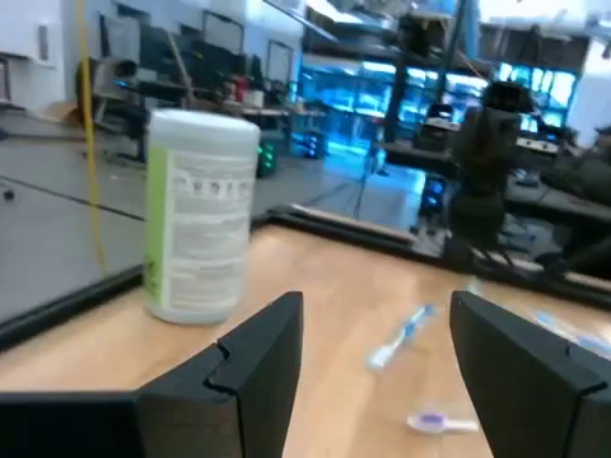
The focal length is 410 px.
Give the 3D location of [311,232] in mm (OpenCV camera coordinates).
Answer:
(13, 6, 802)

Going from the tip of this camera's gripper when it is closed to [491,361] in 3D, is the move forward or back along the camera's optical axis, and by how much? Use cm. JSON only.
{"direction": "back", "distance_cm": 2.8}

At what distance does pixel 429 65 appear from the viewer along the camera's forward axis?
4.228ft

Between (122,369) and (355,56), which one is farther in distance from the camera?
(355,56)

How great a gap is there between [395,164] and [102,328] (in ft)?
3.494

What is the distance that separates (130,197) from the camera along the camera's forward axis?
3.798 metres

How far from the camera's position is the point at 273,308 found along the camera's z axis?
0.312 feet

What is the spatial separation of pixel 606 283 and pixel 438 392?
0.563 meters

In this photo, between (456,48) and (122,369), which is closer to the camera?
(122,369)

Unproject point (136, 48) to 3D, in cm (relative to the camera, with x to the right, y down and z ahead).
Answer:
(-193.0, -207.5, 490.0)

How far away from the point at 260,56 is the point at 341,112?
128.5 cm

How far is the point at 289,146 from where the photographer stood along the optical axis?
18.840 ft

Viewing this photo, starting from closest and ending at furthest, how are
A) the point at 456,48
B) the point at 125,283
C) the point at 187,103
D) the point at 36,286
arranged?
the point at 125,283 → the point at 456,48 → the point at 36,286 → the point at 187,103

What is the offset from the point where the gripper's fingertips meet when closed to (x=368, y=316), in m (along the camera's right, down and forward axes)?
(0.062, 0.090, 0.407)

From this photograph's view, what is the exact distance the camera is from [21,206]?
126.76 inches

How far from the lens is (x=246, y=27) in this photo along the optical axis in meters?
5.324

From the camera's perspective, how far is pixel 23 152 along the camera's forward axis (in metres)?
4.644

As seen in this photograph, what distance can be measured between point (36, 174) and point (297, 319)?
4609mm

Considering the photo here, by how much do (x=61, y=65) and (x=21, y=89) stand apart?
54.4 cm

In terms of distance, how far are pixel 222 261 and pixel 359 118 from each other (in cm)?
533.9

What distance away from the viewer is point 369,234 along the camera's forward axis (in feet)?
2.648

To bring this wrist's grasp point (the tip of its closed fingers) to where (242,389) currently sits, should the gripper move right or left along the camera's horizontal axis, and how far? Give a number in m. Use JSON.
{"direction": "left", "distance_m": 0.028}

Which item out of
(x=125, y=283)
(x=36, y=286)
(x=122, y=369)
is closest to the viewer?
(x=122, y=369)

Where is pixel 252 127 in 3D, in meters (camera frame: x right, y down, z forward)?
(-0.053, -0.103, 0.425)

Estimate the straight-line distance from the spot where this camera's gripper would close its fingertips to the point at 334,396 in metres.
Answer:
0.290

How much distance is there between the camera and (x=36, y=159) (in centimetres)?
446.9

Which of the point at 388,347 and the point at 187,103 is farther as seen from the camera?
the point at 187,103
